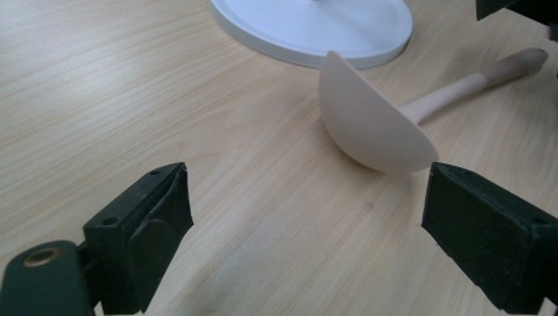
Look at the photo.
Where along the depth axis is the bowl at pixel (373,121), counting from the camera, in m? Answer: 0.141 m
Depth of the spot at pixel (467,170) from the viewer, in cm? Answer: 8.4 cm
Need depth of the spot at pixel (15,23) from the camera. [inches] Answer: 8.5 in
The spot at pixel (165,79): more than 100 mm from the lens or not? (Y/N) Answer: Y
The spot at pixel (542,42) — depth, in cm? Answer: 33.1 cm
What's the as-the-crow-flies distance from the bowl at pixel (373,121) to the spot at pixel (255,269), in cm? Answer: 9.2 cm
